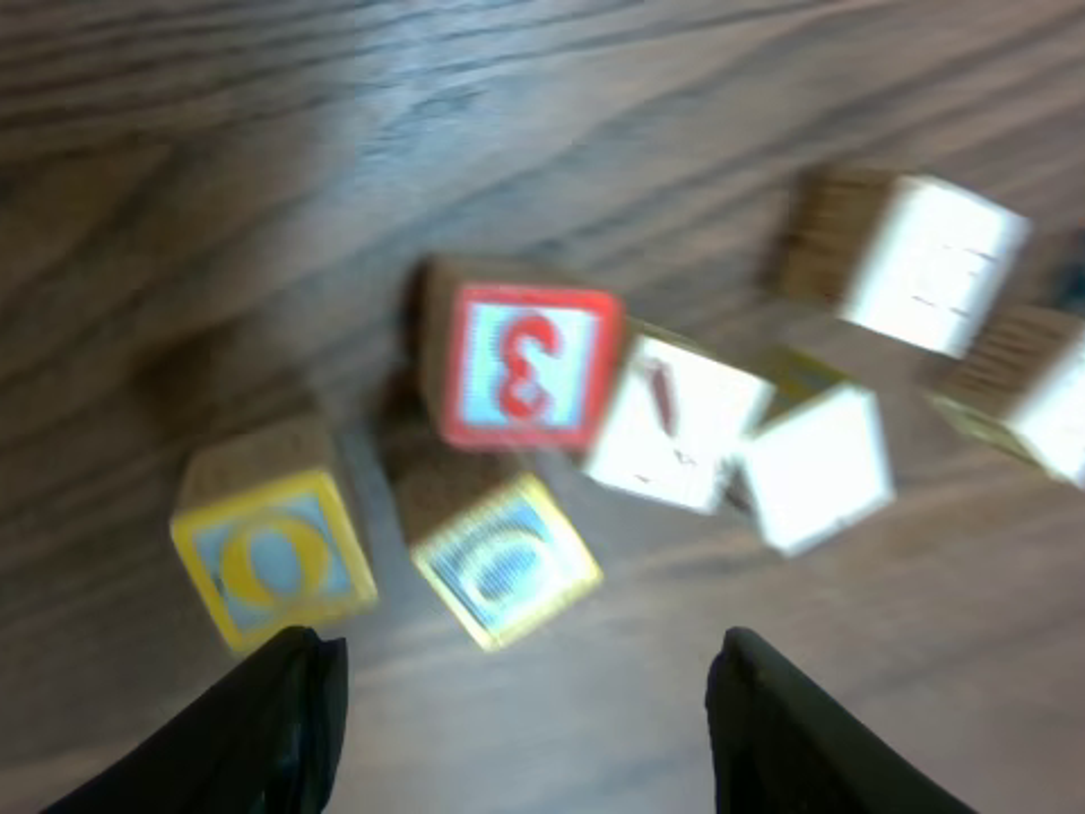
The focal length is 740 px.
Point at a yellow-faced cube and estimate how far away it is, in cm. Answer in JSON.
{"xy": [496, 546], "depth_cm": 14.3}
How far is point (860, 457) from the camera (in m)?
0.160
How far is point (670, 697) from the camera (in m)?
0.214
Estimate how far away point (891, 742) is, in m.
0.248
